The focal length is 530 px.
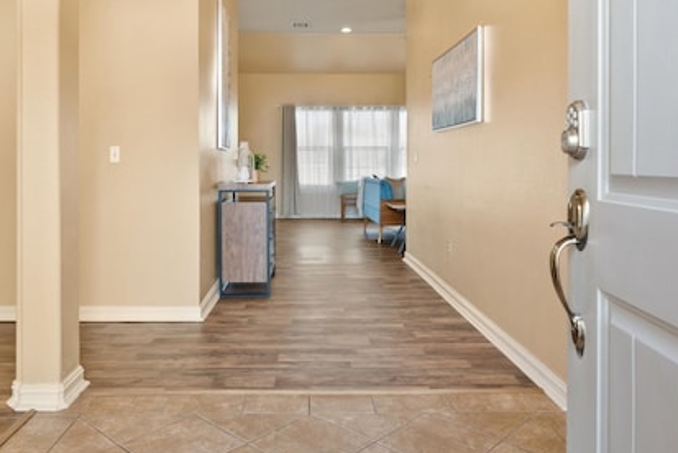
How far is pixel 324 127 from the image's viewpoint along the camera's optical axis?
989 cm

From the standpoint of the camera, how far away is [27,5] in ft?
6.84

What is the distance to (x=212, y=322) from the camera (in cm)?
345

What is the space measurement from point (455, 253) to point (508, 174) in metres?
1.14

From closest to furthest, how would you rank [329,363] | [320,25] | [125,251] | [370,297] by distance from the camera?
[329,363] → [125,251] → [370,297] → [320,25]

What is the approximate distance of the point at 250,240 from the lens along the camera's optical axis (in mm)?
3953

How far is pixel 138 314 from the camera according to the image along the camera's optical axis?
11.3 feet

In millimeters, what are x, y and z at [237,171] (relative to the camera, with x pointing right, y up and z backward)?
(-1044, 564, -5255)

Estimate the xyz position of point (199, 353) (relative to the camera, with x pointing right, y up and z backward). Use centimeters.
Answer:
(-77, -69, -288)

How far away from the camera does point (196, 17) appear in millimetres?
3295

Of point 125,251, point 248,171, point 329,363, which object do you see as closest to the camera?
point 329,363

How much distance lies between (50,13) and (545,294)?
250cm

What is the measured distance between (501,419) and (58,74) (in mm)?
2325

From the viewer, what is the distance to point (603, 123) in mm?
822

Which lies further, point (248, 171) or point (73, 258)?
point (248, 171)

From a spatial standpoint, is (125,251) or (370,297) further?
(370,297)

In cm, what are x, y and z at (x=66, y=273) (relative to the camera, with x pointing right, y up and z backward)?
(-122, -21, -229)

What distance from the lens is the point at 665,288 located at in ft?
2.32

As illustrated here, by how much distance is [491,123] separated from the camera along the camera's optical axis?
9.87 ft

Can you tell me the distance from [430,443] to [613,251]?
56.3 inches

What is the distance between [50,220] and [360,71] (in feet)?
27.2

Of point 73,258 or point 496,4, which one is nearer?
point 73,258

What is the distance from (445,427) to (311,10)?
6663 millimetres
